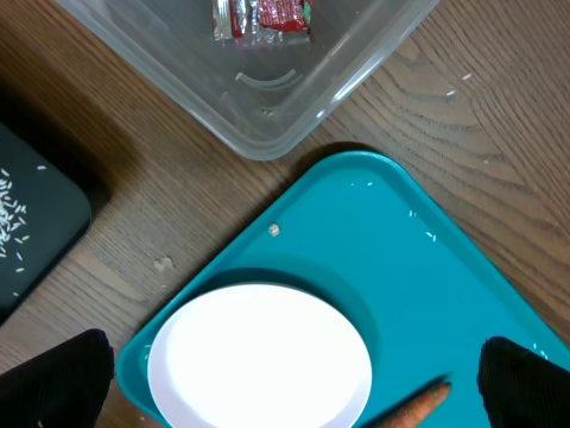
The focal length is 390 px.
Depth check: which is nearer the camera, pixel <469, 107> or pixel <80, 357>?
a. pixel <469, 107>
b. pixel <80, 357>
b
In this picture, how far from the camera is pixel <35, 182>?
a. 95.4 cm
b. 28.9 cm
c. 52.5 cm
d. 15.9 cm
b
From the camera's point of view, is pixel <287, 290> more than 50 cm away?
a. No
b. Yes
a
Please give distance of pixel <469, 107> from pixel <20, 284>.
a. 17.8 cm
b. 37.6 cm
c. 25.9 cm
b
Range to pixel <137, 131>?
a. 28.0 cm
b. 17.2 cm
a
How far away from the viewer does pixel <20, 284> sit?
a. 31.7 cm
b. 6.7 cm
c. 14.6 cm
d. 3.1 cm
a
How long would a straight line from pixel <287, 290> to pixel <137, 131> be?
a. 32.0 cm
b. 62.5 cm
c. 16.4 cm
c
Along the viewing direction, how far away is pixel <217, 157>?
a. 43.1 cm
b. 28.6 cm
b
